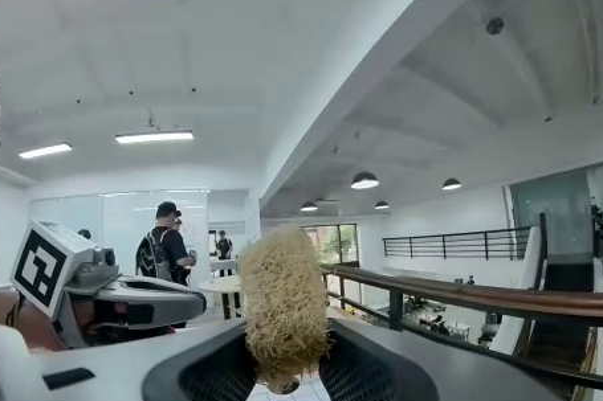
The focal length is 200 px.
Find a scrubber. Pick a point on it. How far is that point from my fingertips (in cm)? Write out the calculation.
Where the fingertips would meet: pixel (284, 317), depth ~ 10.7 cm
Scrubber: pixel (284, 314), depth ~ 9.0 cm
Ahead = object depth - fingertip depth = 9.0 - 10.7 = -1.7 cm
Right of the fingertips ~ 0.1 cm
Down from the fingertips ~ -1.0 cm
Straight-line distance = sqrt(ahead**2 + right**2 + down**2) = sqrt((-1.7)**2 + 0.1**2 + (-1.0)**2) = 2.0 cm
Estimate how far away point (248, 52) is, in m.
2.08
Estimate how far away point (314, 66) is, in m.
1.45
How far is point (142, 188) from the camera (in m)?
3.42
